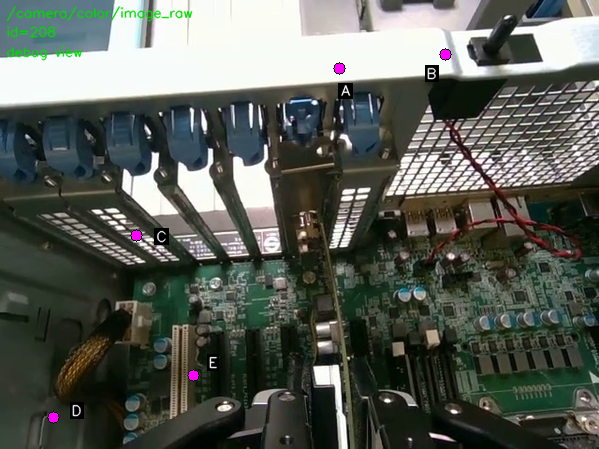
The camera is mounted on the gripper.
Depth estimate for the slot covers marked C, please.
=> Roughly 17.8 centimeters.
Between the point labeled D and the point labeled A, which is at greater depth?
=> The point labeled D.
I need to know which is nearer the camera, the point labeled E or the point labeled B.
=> The point labeled B.
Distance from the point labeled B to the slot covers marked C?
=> Roughly 15.1 centimeters.
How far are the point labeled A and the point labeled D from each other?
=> Roughly 18.4 centimeters.
